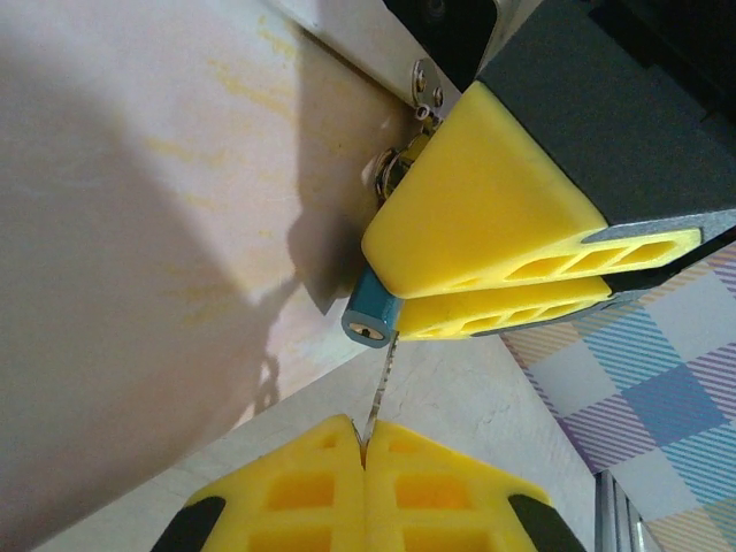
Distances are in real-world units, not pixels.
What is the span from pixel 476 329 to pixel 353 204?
4.7 cm

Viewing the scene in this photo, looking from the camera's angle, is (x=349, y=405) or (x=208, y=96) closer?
(x=208, y=96)

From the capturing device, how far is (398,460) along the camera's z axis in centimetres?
7.4

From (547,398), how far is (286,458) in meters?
0.67

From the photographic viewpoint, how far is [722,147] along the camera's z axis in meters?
0.07

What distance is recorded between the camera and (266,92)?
0.219 feet

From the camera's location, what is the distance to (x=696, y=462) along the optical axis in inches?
23.22

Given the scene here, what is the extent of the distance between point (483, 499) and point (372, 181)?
6.6 centimetres

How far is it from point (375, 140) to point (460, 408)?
365 mm

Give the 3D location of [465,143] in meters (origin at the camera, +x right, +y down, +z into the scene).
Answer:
(0.018, -0.024, 0.080)

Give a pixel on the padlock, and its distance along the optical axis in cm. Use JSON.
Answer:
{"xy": [368, 319], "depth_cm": 8.7}

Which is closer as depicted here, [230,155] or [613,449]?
[230,155]

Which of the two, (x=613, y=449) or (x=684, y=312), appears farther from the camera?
(x=613, y=449)

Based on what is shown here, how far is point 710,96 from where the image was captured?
75mm

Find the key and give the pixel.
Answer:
(375, 406)

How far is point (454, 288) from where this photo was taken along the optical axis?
0.09m

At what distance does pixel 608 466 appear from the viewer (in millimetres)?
638

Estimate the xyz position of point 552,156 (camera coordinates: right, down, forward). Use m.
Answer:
(0.032, -0.020, 0.075)

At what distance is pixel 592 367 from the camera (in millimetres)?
631
